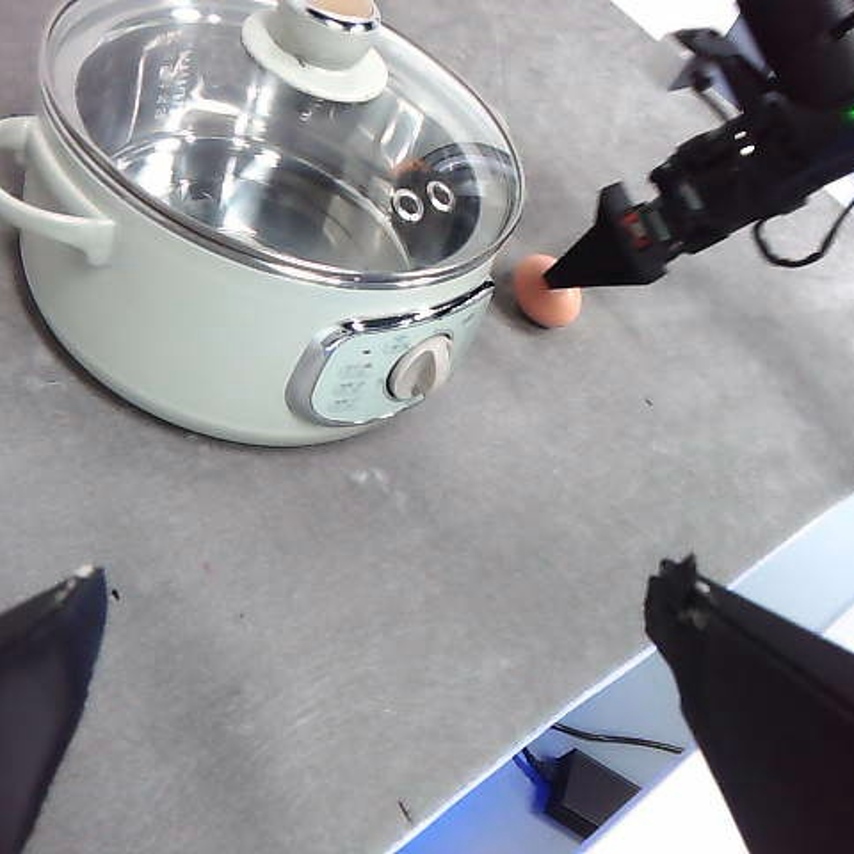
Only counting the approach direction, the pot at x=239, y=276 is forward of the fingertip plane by 21.4 cm.
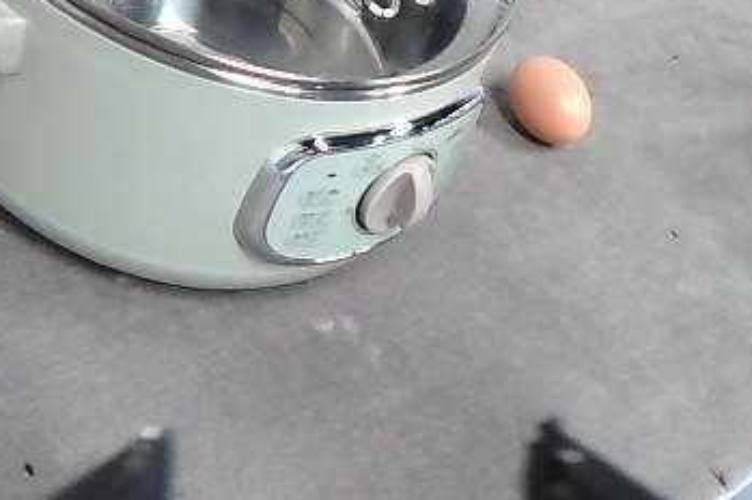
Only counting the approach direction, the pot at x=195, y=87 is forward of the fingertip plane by 21.3 cm.
